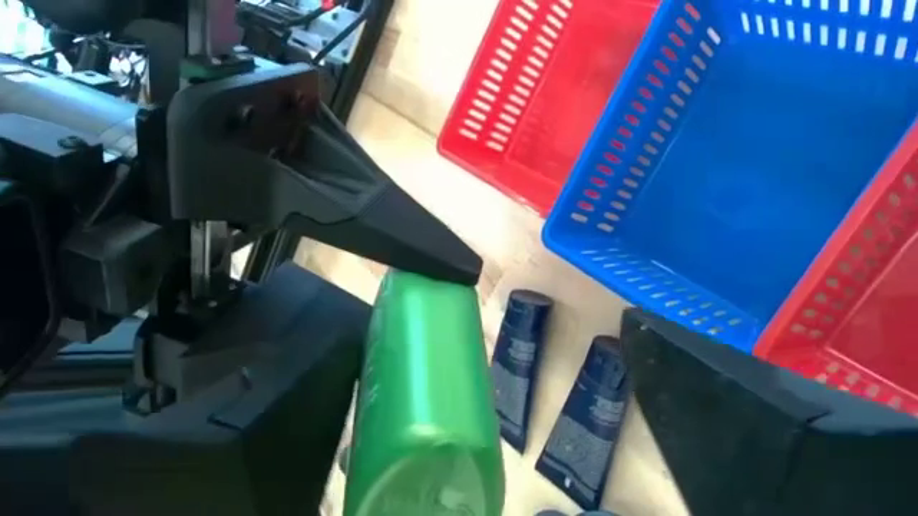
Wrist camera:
Q: Figure out the three-component gripper-frame offset to the red basket at <560, 43>. Round it.
A: 0.06 m right, then 0.08 m up, then 0.25 m forward
Q: Horizontally speaking, is the green bottle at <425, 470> right of the tool tip?
A: nope
